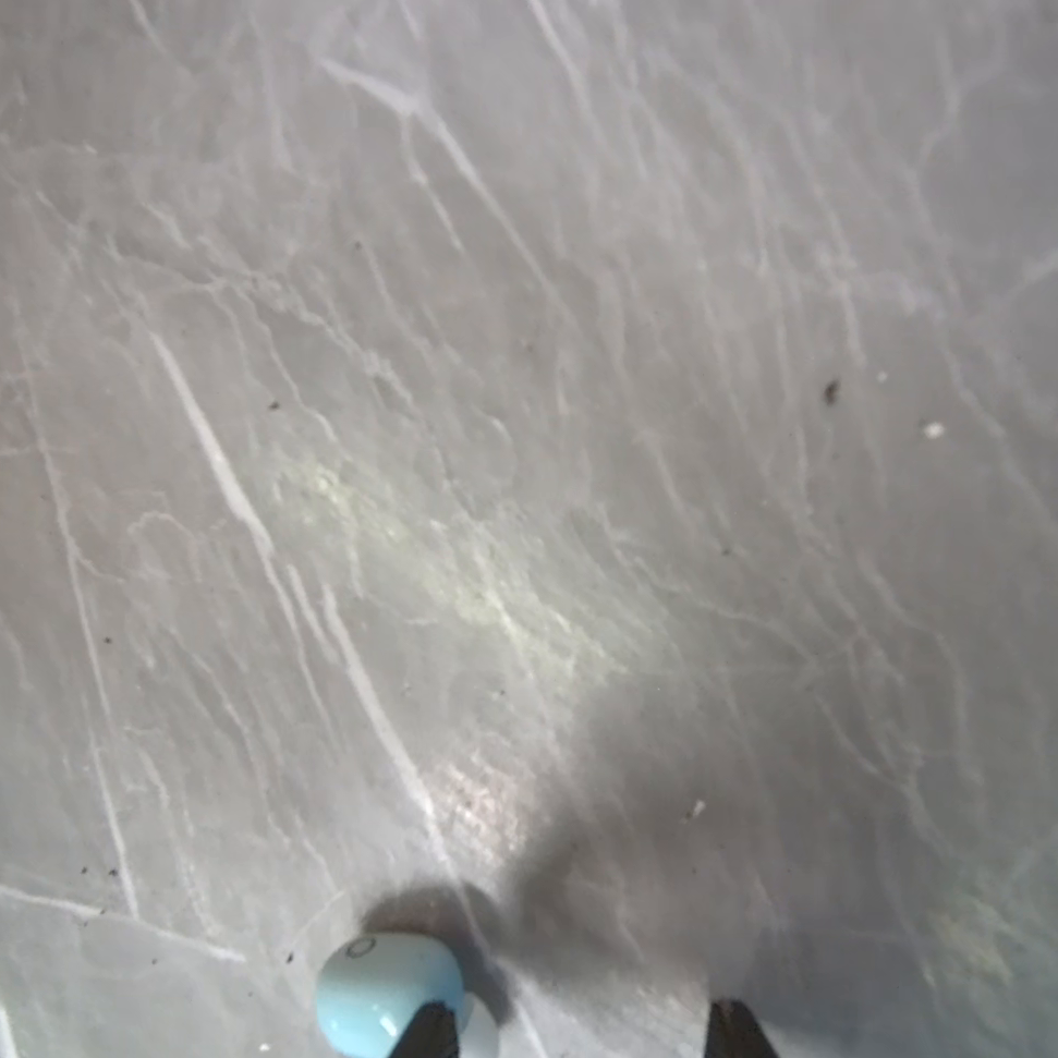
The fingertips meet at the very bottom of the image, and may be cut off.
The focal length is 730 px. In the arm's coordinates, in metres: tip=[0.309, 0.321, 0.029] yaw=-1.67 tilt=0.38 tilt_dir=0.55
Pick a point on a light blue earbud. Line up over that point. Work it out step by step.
Light blue earbud: pixel (398, 971)
Going straight down, the gripper lands at: (593, 977)
Gap right in the picture ≈ -0.026 m
Gap up in the picture ≈ 0.002 m
Picture right, in the arm's axes = (cos(yaw), sin(yaw)) = (cos(-1.67), sin(-1.67)) = (-0.099, -0.995)
Picture up, in the arm's axes = (-sin(yaw), cos(yaw)) = (0.995, -0.099)
Move = gap right × picture right + gap up × picture up = -0.026 × (-0.099, -0.995) + 0.002 × (0.995, -0.099) = (0.005, 0.026) m
Target = tip + move = (0.309, 0.321) + (0.005, 0.026) = (0.314, 0.347) m
Length of the move = √(0.005² + 0.026²) = 0.026 m
Lined up before the move (within 0.02 m)? 0.026 ≥ 0.02, so no
